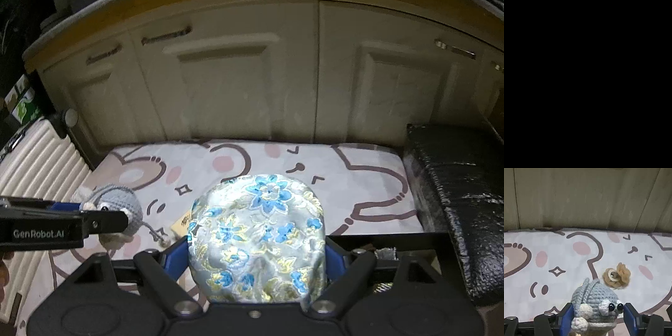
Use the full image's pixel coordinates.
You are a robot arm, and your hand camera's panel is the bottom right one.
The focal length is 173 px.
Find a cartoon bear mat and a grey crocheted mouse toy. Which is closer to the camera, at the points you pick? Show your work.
Cartoon bear mat: pixel (511, 264), depth ≈ 36.4 cm
Grey crocheted mouse toy: pixel (593, 306), depth ≈ 14.0 cm
Depths: 14.0 < 36.4
Closer to the camera: grey crocheted mouse toy
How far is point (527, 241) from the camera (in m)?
0.412
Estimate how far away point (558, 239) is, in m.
0.435
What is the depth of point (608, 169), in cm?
35.5
